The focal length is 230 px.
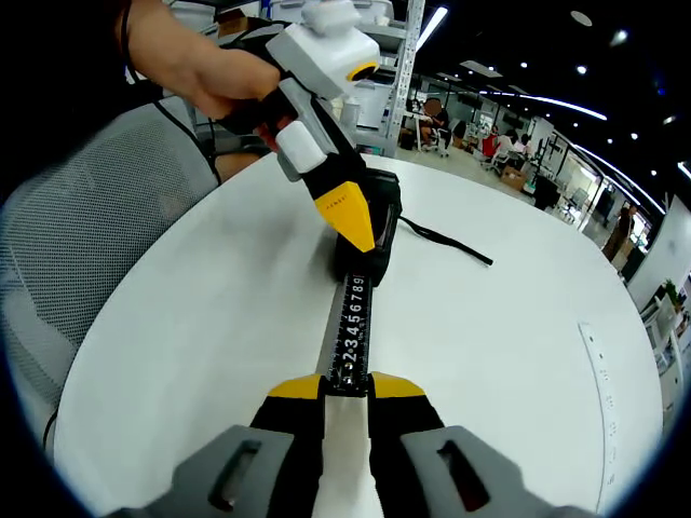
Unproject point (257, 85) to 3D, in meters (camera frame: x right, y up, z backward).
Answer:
(-0.063, 0.122, -0.109)

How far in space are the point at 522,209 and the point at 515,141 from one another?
542.9 centimetres

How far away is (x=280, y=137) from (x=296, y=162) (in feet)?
0.07

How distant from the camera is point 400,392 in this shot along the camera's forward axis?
81mm

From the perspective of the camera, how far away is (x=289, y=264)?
0.676ft

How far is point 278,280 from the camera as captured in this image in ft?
0.62

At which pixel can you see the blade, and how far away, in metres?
[348, 325], 0.142 metres

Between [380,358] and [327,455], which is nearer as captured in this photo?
[327,455]

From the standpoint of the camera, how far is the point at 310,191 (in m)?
0.14

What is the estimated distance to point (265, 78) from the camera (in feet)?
0.35

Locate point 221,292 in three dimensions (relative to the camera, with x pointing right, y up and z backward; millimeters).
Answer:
(-108, -23, -170)

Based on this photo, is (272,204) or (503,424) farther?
(272,204)

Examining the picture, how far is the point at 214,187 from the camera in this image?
0.32 meters

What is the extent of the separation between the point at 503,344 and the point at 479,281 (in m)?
0.08

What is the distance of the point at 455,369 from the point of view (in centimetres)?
14.7

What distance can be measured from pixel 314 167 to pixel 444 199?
0.31 meters

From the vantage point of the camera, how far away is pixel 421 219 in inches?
11.89

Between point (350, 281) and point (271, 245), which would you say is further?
point (271, 245)
